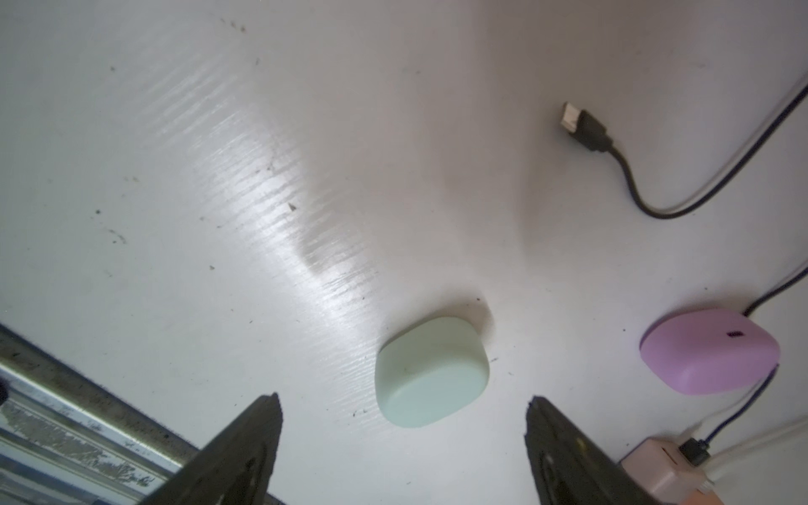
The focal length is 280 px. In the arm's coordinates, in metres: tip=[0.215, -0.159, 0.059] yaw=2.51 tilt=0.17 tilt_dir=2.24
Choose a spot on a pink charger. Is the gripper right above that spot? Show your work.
Pink charger: pixel (708, 351)
Where the gripper would land: (386, 307)
Offset right in the image ≈ 0.164 m
Offset up in the image ≈ -0.024 m
Image right, in the arm's axes = (cos(yaw), sin(yaw)) = (cos(2.51), sin(2.51)) = (-0.807, 0.590)
Image up, in the arm's axes = (-sin(yaw), cos(yaw)) = (-0.590, -0.807)
Move = offset right * image right + offset up * image up = 0.164 * (-0.807, 0.590) + (-0.024) * (-0.590, -0.807) = (-0.118, 0.116) m
New position = tip + move = (0.215, -0.159) + (-0.118, 0.116) = (0.097, -0.043) m
Length of the move = sqrt((-0.118)^2 + 0.116^2) = 0.165 m
Lined up (within 0.02 m)? 0.165 >= 0.02, so no
